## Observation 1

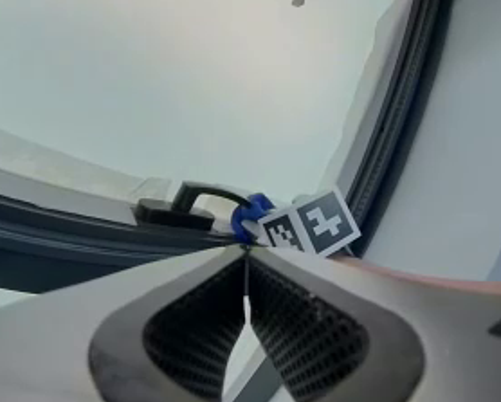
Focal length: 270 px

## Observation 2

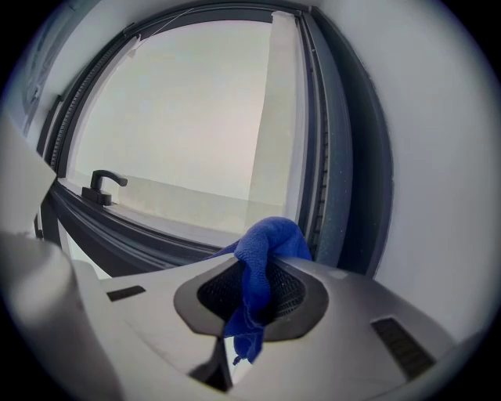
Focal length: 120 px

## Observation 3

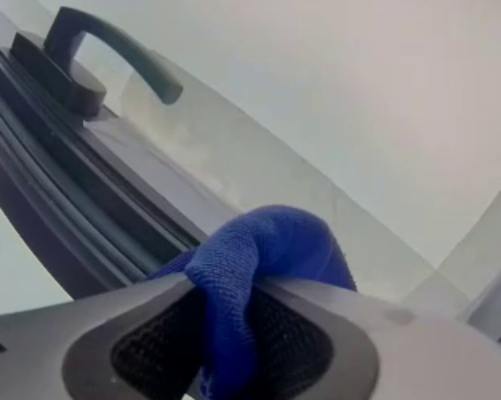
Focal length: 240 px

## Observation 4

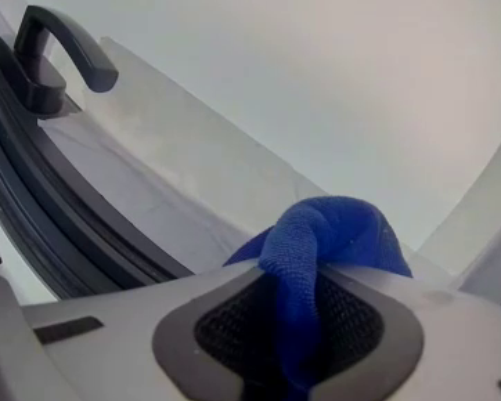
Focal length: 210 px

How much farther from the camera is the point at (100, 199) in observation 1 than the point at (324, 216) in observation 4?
8.9 inches
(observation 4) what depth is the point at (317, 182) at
approx. 4.3 inches
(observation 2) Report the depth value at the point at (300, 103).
approx. 5.9 inches
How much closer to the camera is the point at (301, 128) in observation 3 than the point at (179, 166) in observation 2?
1.0 inches
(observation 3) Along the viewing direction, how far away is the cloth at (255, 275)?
approx. 4.0 inches
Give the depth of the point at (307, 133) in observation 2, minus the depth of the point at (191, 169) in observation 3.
-1.4 inches
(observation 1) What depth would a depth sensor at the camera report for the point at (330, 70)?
approx. 18.3 inches
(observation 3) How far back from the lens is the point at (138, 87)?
approx. 6.1 inches
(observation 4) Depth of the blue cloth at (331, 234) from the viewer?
approx. 3.8 inches
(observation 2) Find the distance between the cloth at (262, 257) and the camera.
approx. 3.3 inches
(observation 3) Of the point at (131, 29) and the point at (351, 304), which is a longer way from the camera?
the point at (131, 29)
